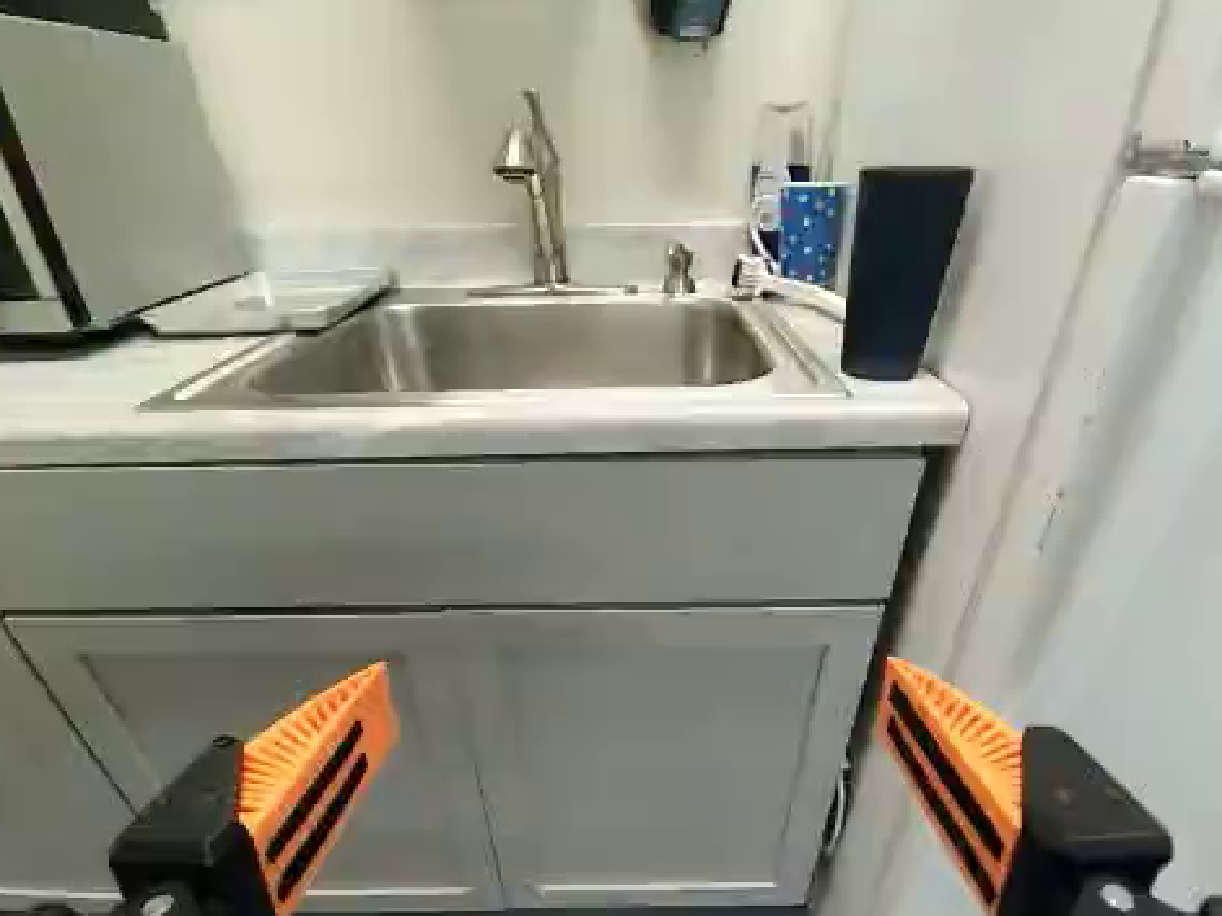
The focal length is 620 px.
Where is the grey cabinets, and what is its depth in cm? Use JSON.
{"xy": [660, 759], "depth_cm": 72.9}
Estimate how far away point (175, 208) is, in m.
0.791
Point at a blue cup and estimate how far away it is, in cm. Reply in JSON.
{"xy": [813, 234], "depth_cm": 82.1}
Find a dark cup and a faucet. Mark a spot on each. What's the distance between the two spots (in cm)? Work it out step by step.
Dark cup: pixel (904, 273), depth ≈ 51.4 cm
Faucet: pixel (548, 190), depth ≈ 83.8 cm
Offset across the image ≈ 42.6 cm
Depth offset = 83.8 - 51.4 = 32.4 cm
Total distance = √(offset across the image² + depth offset²) = √(42.6² + 32.4²) = 53.5 cm
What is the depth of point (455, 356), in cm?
91.9
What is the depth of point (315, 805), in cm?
13.8
